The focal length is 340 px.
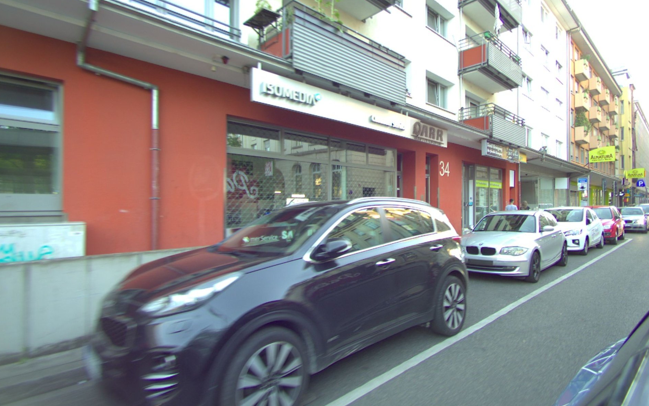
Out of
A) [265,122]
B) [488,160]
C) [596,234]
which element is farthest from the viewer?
[488,160]

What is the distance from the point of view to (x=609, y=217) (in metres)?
13.7

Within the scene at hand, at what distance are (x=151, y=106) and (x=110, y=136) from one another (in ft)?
2.94

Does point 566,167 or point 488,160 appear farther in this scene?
point 566,167

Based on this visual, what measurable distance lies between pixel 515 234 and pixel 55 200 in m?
8.57

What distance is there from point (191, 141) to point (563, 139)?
96.9 feet

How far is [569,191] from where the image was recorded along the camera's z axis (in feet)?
91.1

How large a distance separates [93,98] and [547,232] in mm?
9351

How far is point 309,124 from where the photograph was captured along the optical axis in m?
8.79

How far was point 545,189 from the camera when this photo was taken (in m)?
25.7

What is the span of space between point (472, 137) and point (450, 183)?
195 centimetres

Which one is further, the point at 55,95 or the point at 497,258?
the point at 497,258

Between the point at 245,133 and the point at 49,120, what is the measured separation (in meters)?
4.46

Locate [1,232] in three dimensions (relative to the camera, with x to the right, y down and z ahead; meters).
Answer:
(-4.40, 0.38, 4.58)

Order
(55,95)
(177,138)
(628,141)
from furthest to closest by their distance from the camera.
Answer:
(628,141)
(177,138)
(55,95)

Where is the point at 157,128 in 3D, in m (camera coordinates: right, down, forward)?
(-3.05, -1.30, 6.14)

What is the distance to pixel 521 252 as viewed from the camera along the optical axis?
22.1 feet

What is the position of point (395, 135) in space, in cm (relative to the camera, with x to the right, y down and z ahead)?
(235, -215, 1134)

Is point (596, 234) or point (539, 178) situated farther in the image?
point (539, 178)

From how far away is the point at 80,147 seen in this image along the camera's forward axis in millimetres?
5489

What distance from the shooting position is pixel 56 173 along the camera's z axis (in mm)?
5361

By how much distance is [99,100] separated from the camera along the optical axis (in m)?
5.66

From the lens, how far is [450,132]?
499 inches
